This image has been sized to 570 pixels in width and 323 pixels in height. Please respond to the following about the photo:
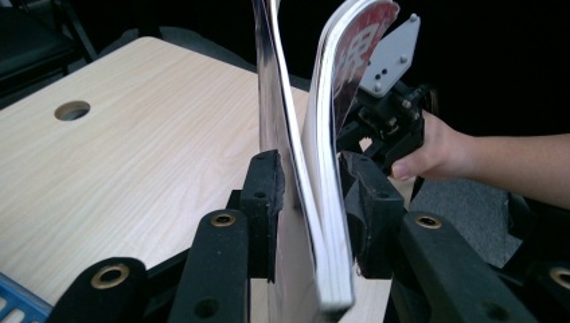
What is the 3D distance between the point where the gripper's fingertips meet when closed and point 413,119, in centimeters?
19.0

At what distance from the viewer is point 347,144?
0.322m

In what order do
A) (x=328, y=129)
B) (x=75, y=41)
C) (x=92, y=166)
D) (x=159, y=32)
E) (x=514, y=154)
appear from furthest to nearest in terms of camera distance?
1. (x=159, y=32)
2. (x=75, y=41)
3. (x=92, y=166)
4. (x=514, y=154)
5. (x=328, y=129)

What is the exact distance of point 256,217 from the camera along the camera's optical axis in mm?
77

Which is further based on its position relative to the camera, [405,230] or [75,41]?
[75,41]

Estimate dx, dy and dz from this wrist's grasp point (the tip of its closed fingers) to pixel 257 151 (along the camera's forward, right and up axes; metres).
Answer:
(0.323, -0.050, 0.023)

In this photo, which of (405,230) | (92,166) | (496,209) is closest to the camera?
(405,230)

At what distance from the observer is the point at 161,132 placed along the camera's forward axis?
44.4cm

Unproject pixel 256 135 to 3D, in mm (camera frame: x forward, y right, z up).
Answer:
(457, -45, 41)

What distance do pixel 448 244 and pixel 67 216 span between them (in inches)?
15.98

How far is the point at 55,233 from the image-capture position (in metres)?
0.327

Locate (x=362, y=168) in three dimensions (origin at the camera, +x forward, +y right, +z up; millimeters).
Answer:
(95, 25, -2)

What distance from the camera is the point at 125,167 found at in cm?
39.5

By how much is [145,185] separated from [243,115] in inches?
7.48

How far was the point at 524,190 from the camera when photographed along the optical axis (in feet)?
1.065

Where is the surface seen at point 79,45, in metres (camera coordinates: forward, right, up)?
(1.102, -0.780, 0.444)

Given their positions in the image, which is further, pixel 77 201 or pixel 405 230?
pixel 77 201

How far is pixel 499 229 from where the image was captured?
115.7cm

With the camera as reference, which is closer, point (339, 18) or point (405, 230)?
point (405, 230)

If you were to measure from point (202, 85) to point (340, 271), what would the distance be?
519mm

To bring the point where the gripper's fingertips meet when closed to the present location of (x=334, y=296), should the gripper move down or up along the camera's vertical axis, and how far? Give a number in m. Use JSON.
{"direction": "down", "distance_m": 0.022}

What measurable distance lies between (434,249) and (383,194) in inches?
0.81

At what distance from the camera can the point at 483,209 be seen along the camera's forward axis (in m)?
1.211

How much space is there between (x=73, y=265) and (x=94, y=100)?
0.948 feet

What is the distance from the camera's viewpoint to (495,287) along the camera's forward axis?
0.171 ft

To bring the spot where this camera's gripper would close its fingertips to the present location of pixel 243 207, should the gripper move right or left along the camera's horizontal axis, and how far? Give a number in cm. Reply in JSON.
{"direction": "left", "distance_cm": 2.0}

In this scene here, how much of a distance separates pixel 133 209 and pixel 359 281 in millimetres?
280
